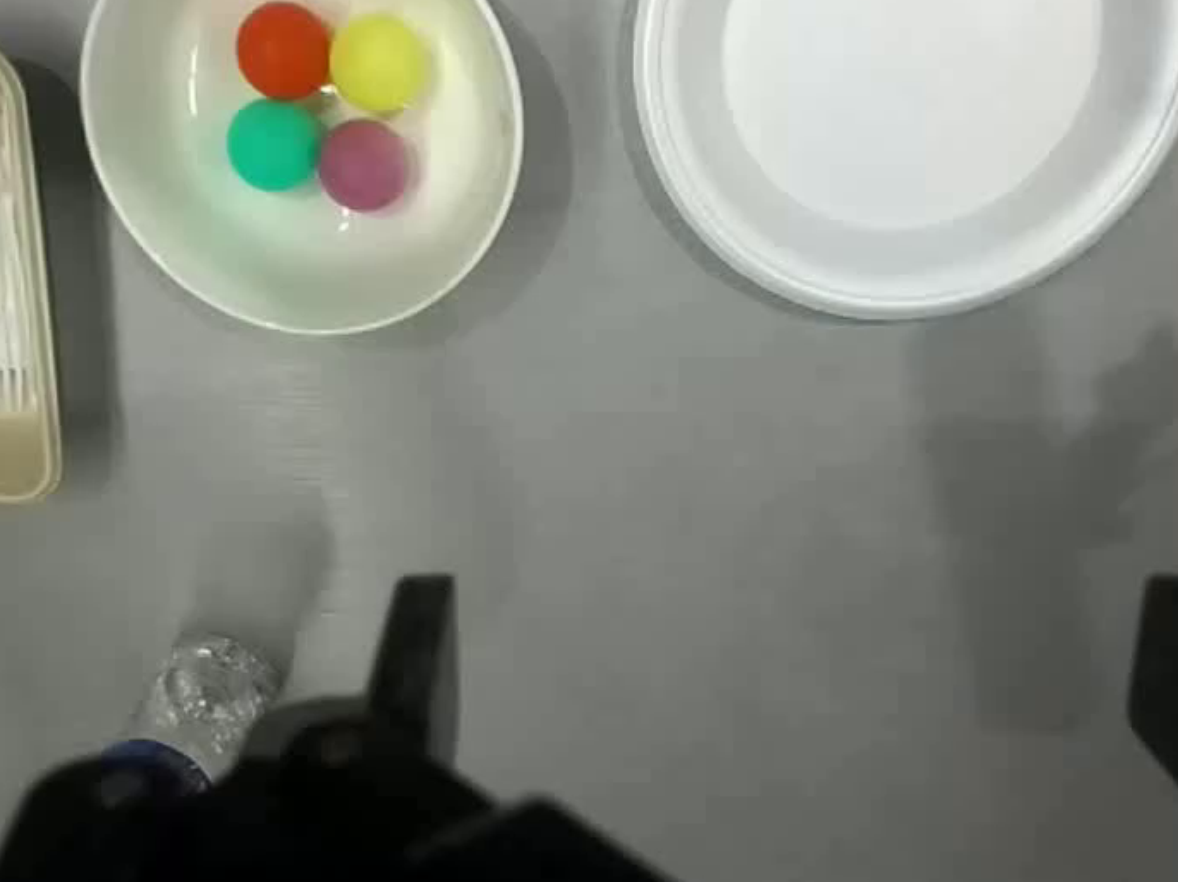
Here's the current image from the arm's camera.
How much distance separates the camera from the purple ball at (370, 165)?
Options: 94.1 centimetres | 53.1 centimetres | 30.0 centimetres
53.1 centimetres

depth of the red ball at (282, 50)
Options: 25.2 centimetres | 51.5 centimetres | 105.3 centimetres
51.5 centimetres

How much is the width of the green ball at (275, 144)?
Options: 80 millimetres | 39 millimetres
39 millimetres

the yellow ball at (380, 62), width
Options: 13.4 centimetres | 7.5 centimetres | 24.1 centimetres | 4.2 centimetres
4.2 centimetres

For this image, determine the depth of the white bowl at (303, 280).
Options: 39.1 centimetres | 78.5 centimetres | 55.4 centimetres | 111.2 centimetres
55.4 centimetres

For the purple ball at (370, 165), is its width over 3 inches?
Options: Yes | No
No

